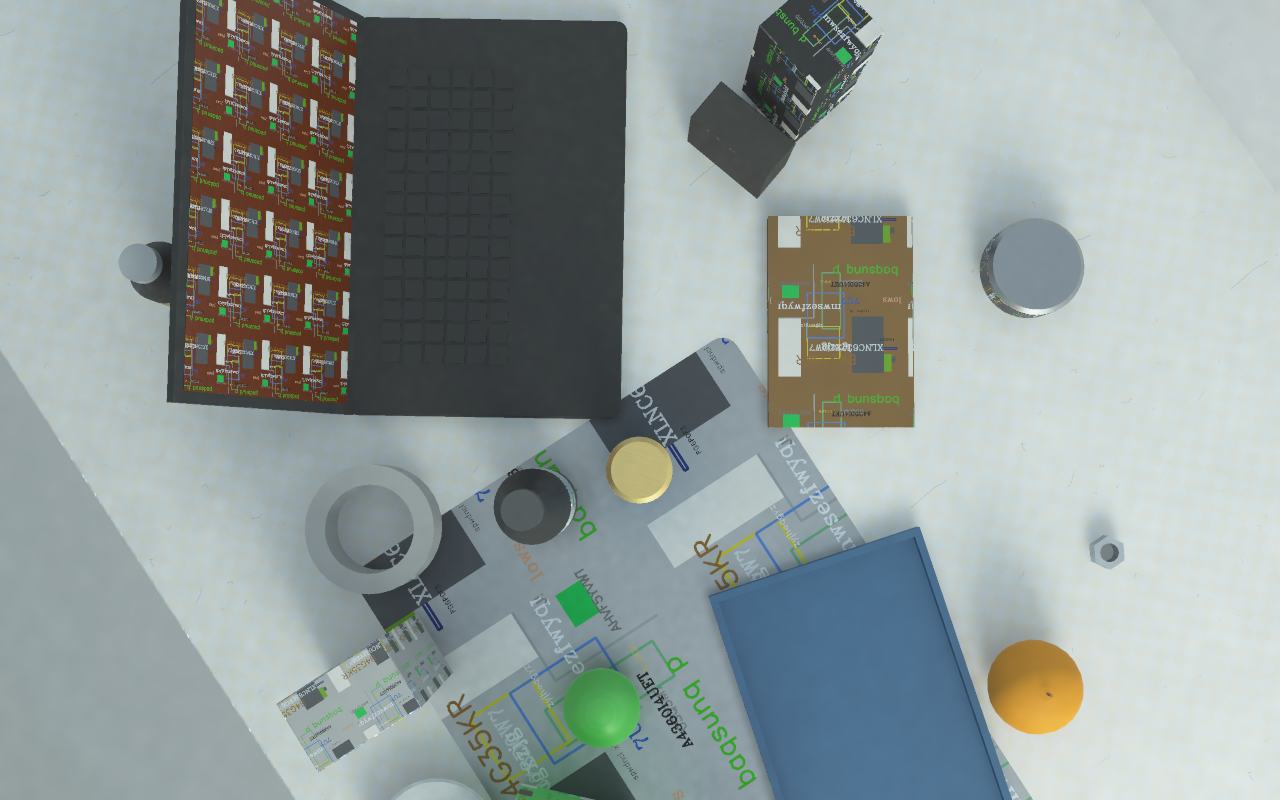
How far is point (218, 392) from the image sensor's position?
41.35 inches

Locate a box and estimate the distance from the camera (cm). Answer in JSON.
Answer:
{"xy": [808, 61], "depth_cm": 105.1}

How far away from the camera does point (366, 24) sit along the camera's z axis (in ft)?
4.017

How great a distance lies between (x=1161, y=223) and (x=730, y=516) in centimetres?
46.8

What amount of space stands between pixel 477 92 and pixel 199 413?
1.243 ft

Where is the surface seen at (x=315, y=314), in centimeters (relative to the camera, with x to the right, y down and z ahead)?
(-27.5, -7.3, 116.0)

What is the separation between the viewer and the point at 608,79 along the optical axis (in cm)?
122.2

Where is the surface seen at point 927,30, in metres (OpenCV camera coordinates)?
(0.260, -0.334, 1.236)

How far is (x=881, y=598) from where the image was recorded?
1.208 metres

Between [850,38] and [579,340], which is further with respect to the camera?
[579,340]

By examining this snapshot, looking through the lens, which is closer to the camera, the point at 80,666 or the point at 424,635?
the point at 424,635

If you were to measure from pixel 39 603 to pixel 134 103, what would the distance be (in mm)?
505

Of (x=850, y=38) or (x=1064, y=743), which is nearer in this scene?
(x=850, y=38)

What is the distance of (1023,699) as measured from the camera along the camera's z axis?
113.8cm

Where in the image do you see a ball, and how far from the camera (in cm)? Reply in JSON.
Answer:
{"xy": [601, 707], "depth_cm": 114.1}

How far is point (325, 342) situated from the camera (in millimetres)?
1172

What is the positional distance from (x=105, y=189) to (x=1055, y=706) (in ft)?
3.091

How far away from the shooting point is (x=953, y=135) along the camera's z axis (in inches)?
48.49

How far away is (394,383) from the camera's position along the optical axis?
3.965 ft
